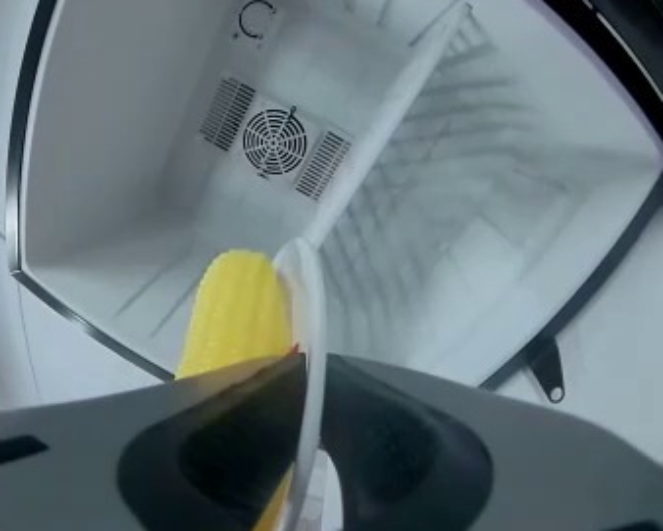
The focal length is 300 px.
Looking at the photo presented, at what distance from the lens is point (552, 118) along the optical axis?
0.665 ft

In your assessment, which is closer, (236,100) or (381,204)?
(236,100)

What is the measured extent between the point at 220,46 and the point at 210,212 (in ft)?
0.722

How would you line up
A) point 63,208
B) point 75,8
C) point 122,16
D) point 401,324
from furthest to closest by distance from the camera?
point 401,324, point 63,208, point 122,16, point 75,8

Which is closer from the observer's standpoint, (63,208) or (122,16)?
(122,16)

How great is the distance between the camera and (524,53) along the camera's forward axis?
0.145 m

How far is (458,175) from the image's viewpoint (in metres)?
0.346

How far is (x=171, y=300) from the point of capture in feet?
0.981

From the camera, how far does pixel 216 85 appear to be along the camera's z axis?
29.9 centimetres

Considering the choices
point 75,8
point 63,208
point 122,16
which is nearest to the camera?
point 75,8

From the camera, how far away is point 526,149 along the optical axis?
27.3 cm

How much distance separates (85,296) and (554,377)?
41.4 centimetres

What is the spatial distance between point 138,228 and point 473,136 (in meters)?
0.439

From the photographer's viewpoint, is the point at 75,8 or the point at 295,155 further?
the point at 295,155

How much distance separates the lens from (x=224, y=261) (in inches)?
5.98

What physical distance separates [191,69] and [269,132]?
12.4cm

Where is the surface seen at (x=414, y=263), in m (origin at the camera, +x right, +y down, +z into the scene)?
(0.115, -0.001, 0.406)

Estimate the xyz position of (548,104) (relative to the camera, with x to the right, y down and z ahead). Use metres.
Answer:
(0.179, -0.122, 0.189)

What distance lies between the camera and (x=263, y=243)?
0.411m

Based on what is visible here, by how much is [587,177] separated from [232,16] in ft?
1.296

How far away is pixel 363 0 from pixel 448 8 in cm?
9.8

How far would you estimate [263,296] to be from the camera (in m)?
0.143

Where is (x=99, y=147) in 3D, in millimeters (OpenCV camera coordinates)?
(-223, -104, 221)
